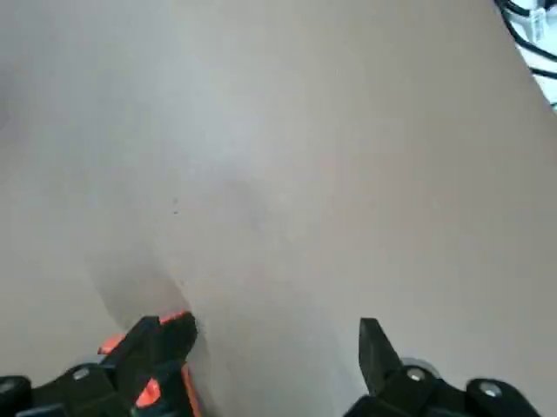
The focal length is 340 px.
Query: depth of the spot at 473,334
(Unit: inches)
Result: 11.1 inches.
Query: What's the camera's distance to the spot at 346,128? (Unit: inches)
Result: 11.5 inches.
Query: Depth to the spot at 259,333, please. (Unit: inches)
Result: 10.6 inches.
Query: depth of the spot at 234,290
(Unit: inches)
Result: 10.7 inches.
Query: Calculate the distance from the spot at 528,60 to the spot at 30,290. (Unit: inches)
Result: 18.8 inches.
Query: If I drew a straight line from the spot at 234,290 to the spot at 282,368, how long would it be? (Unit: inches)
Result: 2.9 inches.
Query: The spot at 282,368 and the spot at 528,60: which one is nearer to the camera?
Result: The spot at 282,368.
